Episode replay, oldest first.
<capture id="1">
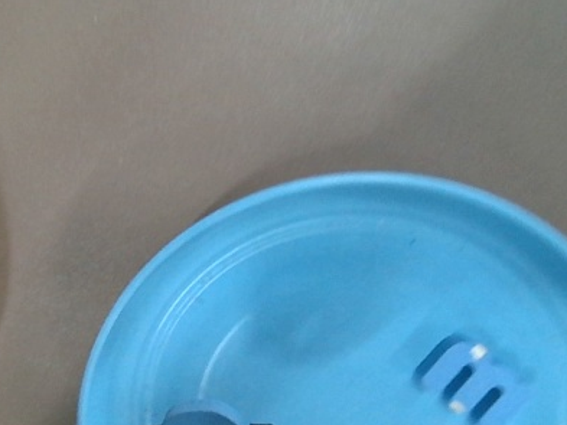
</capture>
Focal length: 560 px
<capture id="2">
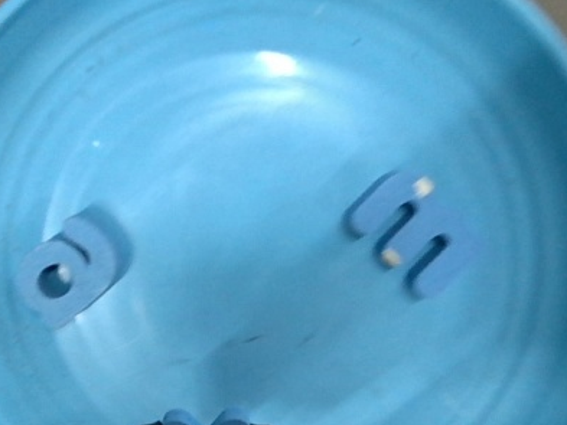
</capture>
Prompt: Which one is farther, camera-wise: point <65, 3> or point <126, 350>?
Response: Point <126, 350> lies farther out.

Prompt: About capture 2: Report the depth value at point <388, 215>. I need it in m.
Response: Estimated at 0.165m.

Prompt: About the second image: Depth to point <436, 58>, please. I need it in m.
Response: That's 0.161m.

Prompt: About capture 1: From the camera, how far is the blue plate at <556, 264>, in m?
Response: Its depth is about 0.185m.

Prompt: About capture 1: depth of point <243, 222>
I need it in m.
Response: Looks like 0.185m.

